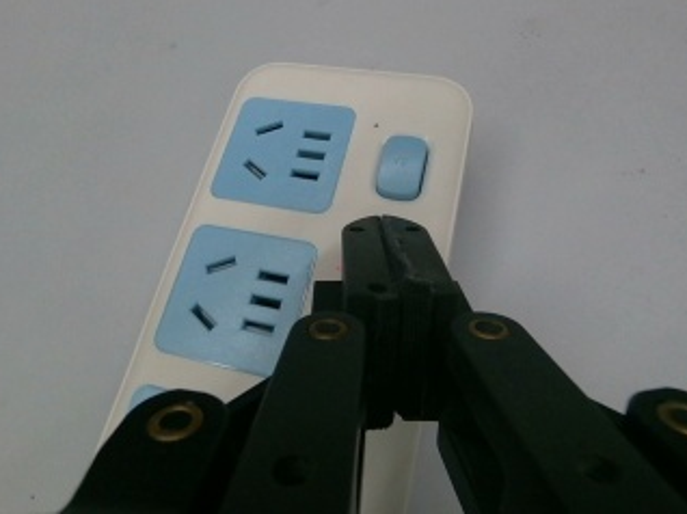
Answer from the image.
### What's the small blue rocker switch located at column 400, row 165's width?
1.2 cm

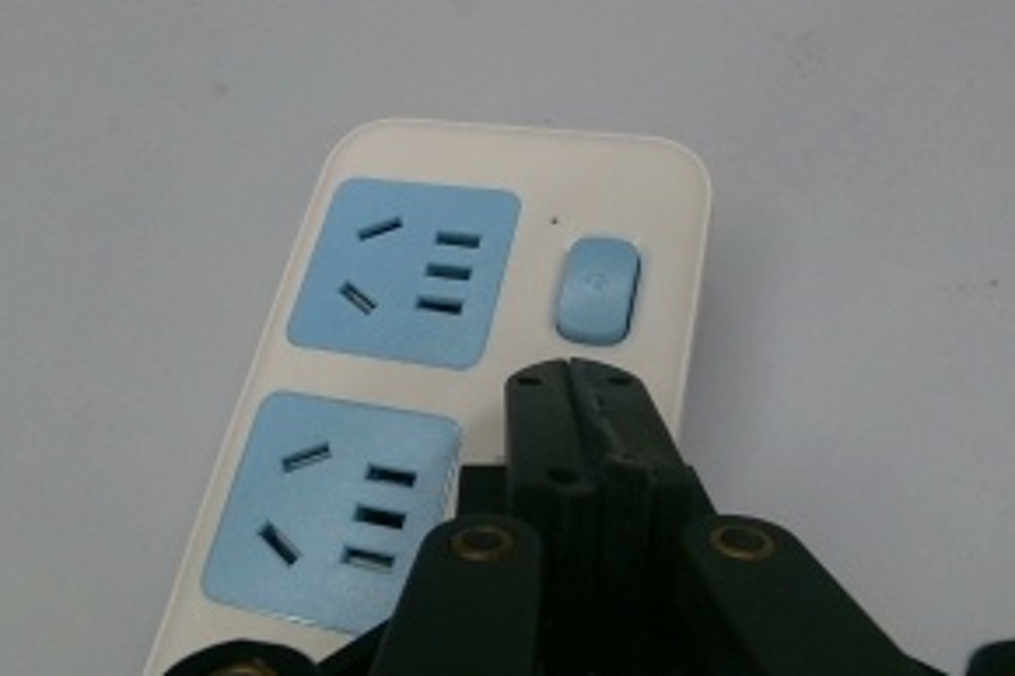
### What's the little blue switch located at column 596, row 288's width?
1.2 cm

